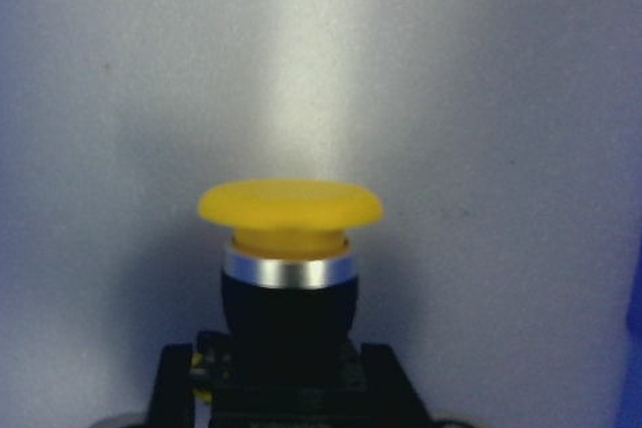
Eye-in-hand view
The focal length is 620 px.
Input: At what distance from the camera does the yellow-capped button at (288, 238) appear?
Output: Approximately 134 millimetres.
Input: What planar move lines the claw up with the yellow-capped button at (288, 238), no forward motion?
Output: 1 millimetre right, 43 millimetres up.
